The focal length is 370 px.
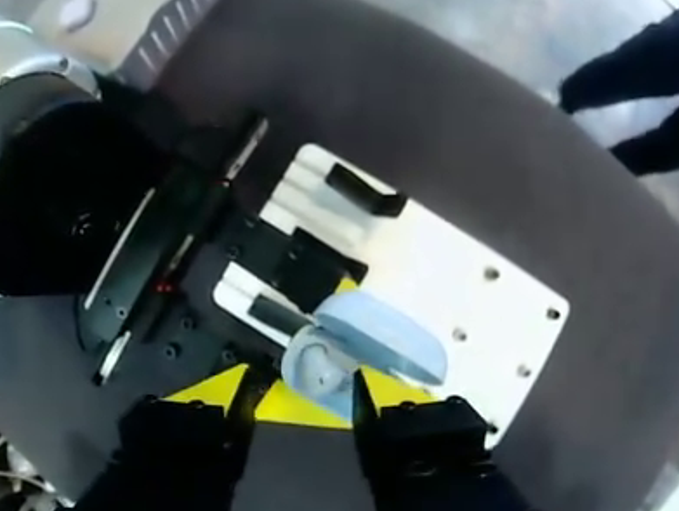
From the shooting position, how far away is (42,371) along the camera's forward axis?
28.5 cm

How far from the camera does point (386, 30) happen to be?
12.65 inches

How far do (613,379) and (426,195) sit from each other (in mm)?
299

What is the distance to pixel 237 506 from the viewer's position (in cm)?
28.9

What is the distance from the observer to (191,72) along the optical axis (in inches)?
12.19

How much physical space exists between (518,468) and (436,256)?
24.1 cm

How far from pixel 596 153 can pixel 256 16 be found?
39.5cm

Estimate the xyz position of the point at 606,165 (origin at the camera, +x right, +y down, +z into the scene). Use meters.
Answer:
(0.300, -0.095, 0.322)

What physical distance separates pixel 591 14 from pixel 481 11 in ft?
2.18

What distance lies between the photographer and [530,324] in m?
0.30

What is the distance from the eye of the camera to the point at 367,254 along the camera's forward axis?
302mm

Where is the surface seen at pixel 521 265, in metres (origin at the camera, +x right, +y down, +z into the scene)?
(0.168, 0.010, 0.311)

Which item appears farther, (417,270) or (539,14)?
(539,14)

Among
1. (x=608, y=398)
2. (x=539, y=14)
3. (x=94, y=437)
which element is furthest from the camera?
(x=539, y=14)

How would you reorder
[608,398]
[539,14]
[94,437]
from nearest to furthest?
[94,437], [608,398], [539,14]

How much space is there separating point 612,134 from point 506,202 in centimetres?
127.5

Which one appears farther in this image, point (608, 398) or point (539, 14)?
point (539, 14)

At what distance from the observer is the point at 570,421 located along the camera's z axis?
30.3 cm

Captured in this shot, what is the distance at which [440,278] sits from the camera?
30.2 centimetres

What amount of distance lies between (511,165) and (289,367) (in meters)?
0.30

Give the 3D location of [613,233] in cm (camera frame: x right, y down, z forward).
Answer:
(29.8, -1.9, 31.7)

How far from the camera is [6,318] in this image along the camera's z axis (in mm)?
285
